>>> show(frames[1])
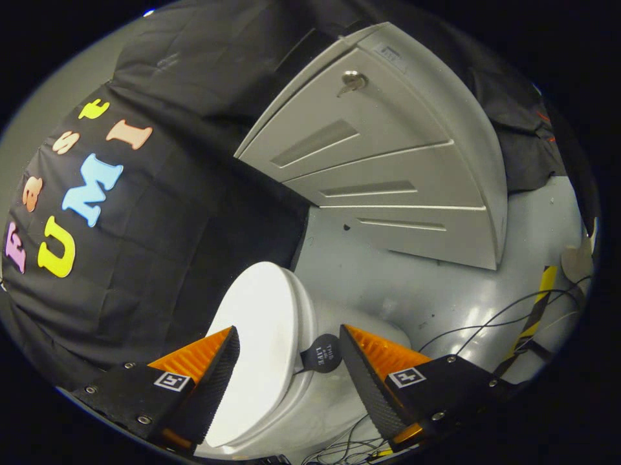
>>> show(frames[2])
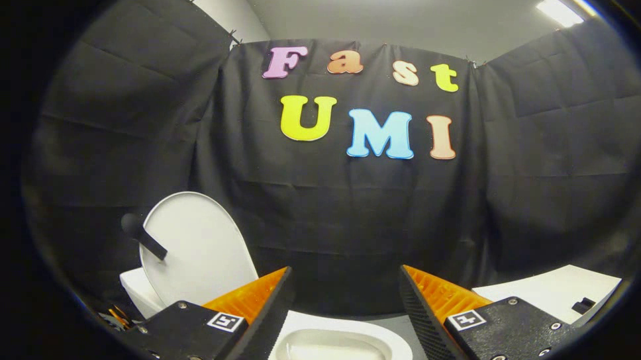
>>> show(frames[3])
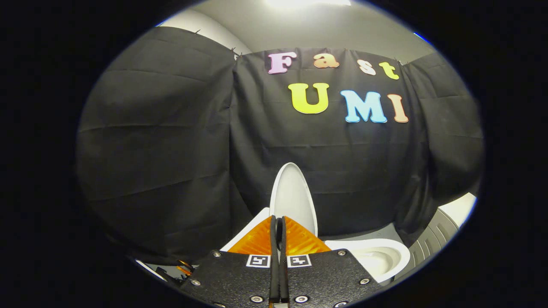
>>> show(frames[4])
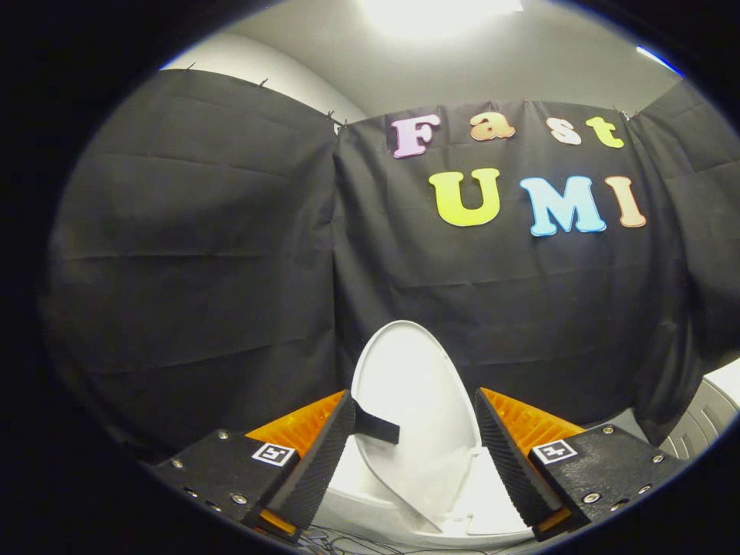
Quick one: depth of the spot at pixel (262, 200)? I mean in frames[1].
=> roughly 114.9 cm
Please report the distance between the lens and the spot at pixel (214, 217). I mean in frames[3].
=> roughly 81.8 cm
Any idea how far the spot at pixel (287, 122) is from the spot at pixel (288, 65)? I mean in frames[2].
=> roughly 53.0 cm
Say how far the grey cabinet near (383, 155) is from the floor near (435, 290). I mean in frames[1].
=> roughly 48.3 cm
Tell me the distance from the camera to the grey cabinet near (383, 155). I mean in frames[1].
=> roughly 21.2 cm
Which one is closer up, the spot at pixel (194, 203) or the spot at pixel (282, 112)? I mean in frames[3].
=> the spot at pixel (194, 203)
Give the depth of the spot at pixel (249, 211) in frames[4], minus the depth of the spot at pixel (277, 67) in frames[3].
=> -14.8 cm
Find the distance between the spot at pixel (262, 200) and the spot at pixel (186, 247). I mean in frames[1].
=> roughly 50.5 cm
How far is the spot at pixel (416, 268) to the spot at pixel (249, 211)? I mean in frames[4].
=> roughly 76.6 cm
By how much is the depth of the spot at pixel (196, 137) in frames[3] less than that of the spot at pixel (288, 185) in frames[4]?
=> 29.9 cm
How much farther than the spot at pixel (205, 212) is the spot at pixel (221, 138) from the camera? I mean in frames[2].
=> roughly 71.7 cm
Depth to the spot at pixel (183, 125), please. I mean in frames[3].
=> roughly 70.0 cm
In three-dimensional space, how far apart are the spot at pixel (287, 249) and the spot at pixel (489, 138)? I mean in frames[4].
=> roughly 119.2 cm
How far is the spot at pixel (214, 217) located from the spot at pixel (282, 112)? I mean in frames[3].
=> roughly 102.4 cm
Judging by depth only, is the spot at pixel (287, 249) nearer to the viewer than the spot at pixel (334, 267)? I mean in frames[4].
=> yes
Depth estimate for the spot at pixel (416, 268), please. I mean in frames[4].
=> roughly 109.2 cm
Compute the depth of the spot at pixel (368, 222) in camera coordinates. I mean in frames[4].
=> roughly 119.5 cm
